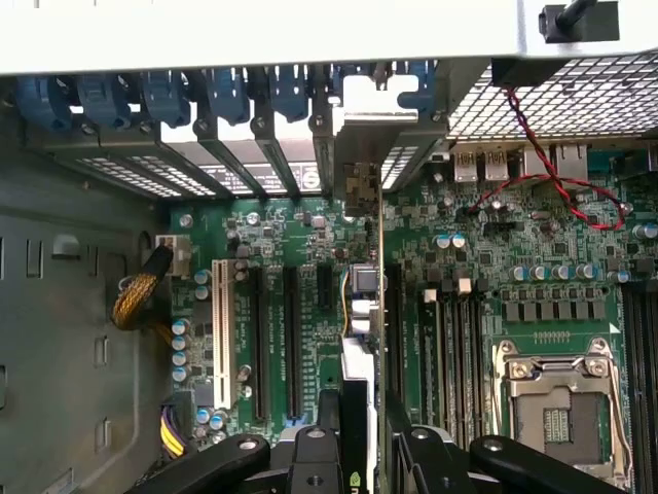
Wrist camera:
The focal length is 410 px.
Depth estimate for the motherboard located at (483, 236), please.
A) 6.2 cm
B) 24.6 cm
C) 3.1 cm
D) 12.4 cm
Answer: B
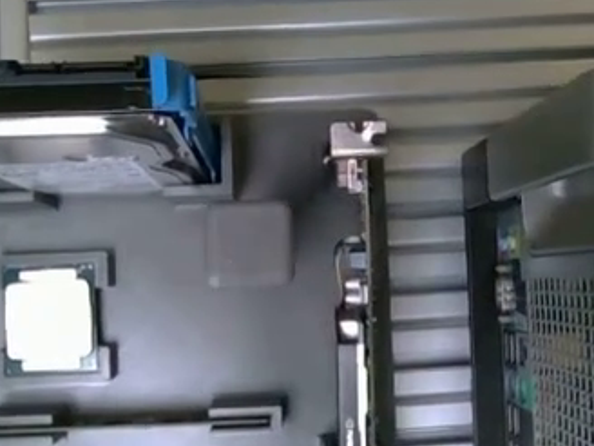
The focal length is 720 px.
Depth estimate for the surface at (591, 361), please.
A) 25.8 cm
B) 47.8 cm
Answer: A
